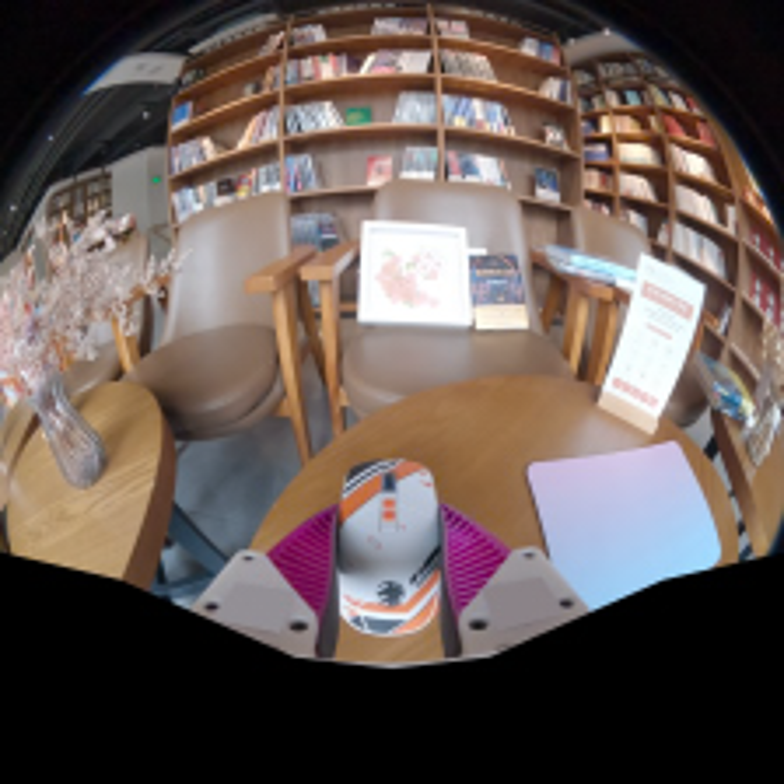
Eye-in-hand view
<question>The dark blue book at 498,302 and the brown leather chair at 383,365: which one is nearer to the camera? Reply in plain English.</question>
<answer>Closer: the brown leather chair</answer>
